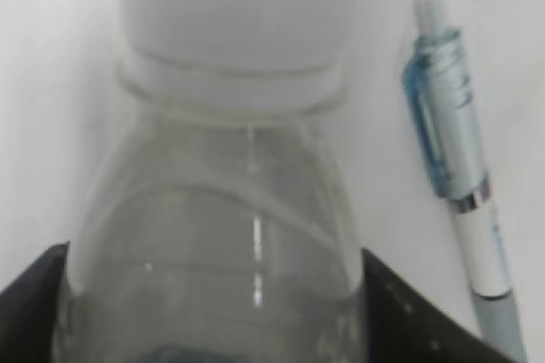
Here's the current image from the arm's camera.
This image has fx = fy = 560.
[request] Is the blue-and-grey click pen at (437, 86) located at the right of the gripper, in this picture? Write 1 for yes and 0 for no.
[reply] 1
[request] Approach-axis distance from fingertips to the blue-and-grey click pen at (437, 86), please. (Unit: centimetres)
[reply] 4.5 cm
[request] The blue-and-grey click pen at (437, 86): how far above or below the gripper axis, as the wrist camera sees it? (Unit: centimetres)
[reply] Up 3.2 cm
